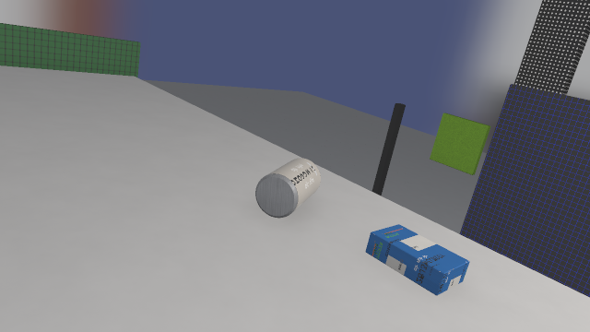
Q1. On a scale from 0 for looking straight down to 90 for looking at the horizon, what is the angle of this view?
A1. approx. 73 deg

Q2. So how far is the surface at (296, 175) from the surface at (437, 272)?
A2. approx. 0.236m

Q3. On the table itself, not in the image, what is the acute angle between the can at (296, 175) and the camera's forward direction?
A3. approx. 17 deg

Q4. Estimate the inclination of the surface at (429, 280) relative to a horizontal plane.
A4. approx. 90 deg

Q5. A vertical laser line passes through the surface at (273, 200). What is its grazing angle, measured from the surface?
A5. approx. 0 deg

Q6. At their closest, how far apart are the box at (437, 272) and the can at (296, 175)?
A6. approx. 0.110m

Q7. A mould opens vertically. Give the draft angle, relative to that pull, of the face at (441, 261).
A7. approx. 90 deg

